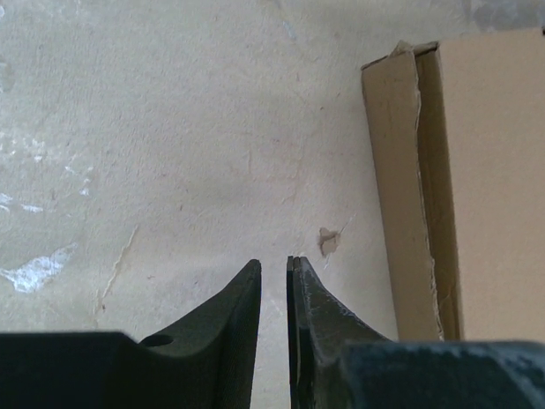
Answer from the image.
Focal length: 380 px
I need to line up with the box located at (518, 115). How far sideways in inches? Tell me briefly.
Probably 4.3 inches to the right.
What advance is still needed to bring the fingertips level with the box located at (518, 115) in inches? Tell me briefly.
About 2.5 inches along the axis.
